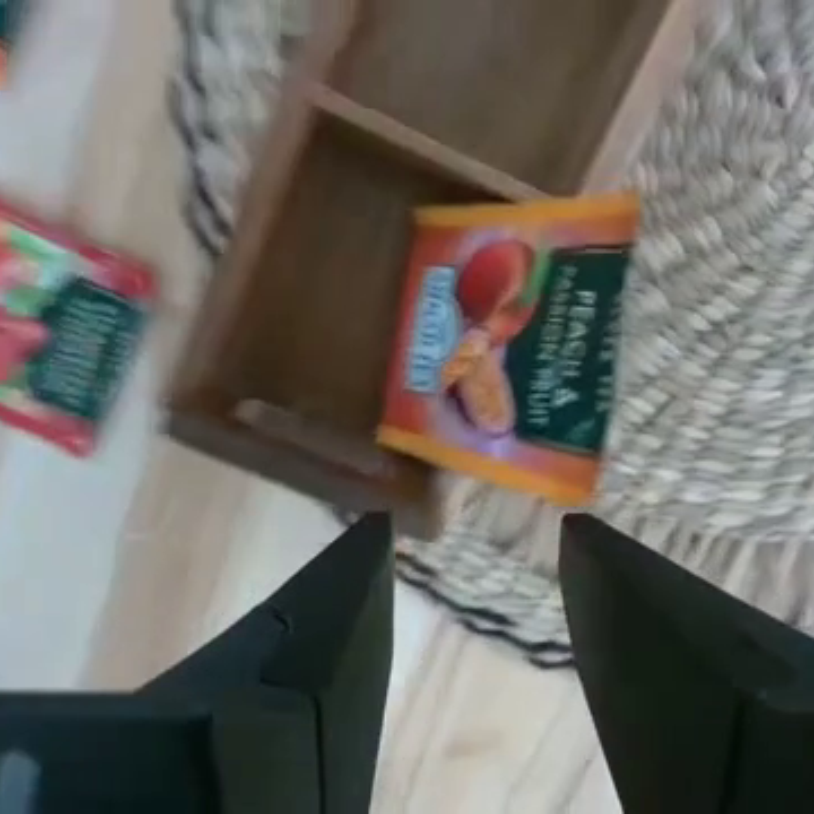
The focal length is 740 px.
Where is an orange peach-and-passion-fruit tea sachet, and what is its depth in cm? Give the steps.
Pixel: (503, 365)
Edges: (484, 478), (532, 204)
Apparent size = sqrt((532 - 484)**2 + (478 - 204)**2) = 278 px
Real size ~ 6.3 cm
Distance from the camera = focal length * real size / apparent size = 740 * 6.3 / 278 = 16.8 cm
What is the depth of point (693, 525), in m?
0.243
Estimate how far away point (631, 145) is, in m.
0.166
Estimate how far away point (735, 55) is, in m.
0.208
